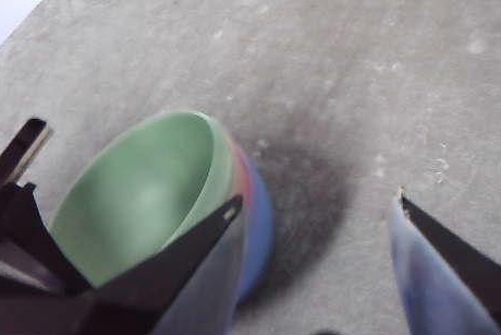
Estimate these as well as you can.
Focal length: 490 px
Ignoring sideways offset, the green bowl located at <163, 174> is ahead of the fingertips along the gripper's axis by 9 in.
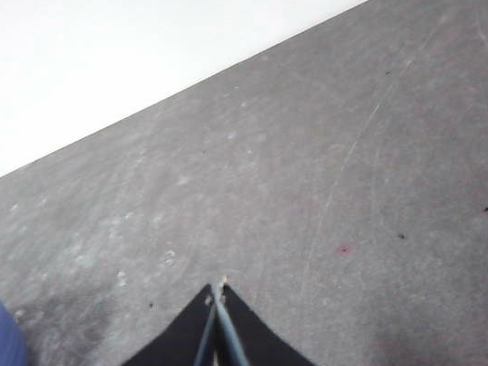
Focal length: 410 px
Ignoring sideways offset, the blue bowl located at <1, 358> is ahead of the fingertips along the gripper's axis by 4 in.
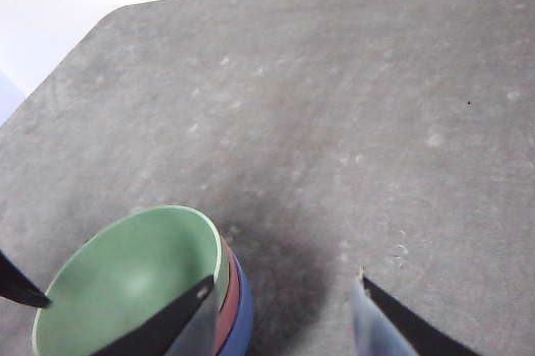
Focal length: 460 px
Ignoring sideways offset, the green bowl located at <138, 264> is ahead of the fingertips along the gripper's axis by 9 in.
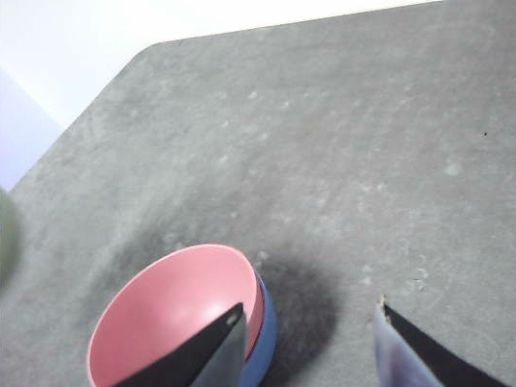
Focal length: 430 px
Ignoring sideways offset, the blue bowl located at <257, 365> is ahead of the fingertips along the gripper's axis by 6 in.
